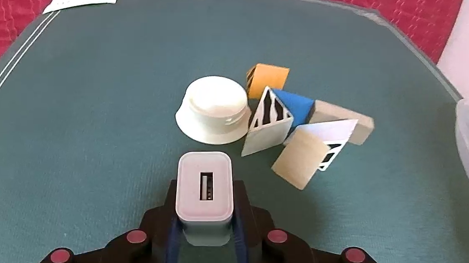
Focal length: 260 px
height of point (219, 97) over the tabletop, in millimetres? 25 millimeters
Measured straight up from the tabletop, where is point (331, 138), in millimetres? 31 millimeters
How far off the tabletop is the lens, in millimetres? 159 millimeters
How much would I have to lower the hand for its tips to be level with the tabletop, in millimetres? 41 millimeters
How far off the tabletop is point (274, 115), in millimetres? 29 millimeters
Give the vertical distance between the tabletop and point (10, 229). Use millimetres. 0 millimeters
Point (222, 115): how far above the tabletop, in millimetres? 23 millimeters
